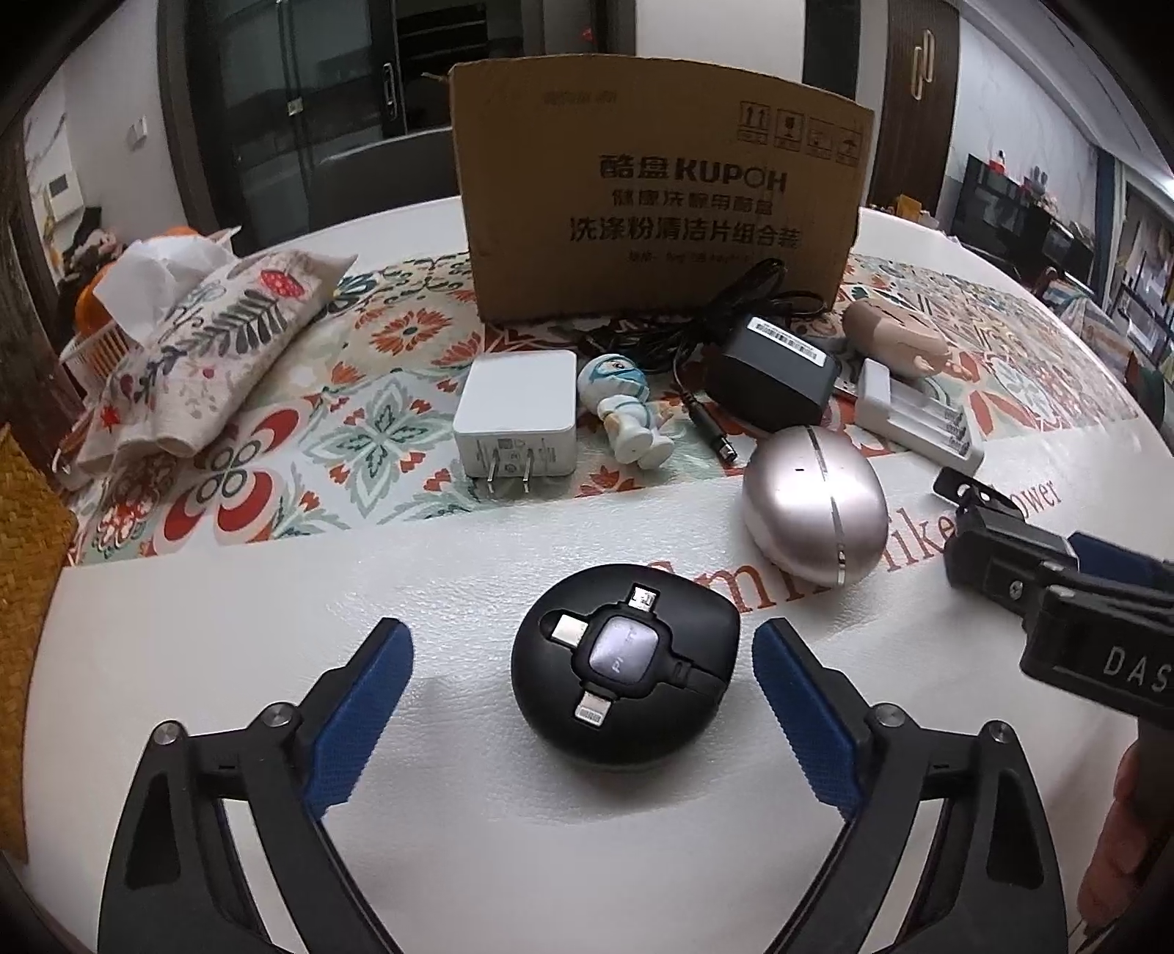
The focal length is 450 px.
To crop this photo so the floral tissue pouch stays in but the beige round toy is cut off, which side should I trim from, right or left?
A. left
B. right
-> B
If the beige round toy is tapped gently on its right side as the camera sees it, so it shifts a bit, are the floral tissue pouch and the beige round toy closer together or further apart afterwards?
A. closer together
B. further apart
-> A
